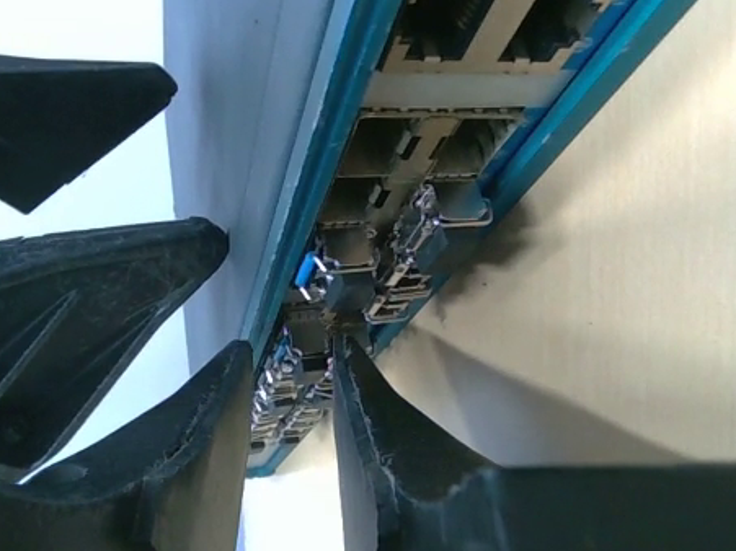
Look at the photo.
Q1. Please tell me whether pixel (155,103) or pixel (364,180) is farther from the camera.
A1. Pixel (155,103).

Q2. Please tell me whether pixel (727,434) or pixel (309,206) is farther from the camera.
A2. Pixel (309,206).

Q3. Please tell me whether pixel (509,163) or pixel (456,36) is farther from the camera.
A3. Pixel (509,163).

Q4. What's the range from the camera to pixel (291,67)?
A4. 9.0 cm.

